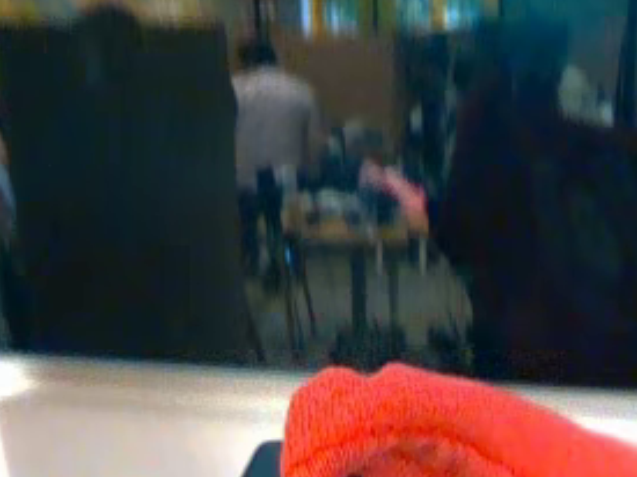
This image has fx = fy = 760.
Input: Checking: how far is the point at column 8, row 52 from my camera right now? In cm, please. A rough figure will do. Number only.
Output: 84
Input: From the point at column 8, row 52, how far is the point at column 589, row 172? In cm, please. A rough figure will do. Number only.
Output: 64
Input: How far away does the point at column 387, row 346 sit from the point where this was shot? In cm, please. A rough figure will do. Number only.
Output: 80
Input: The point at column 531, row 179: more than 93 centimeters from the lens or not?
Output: no
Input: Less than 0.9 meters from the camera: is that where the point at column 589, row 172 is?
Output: yes
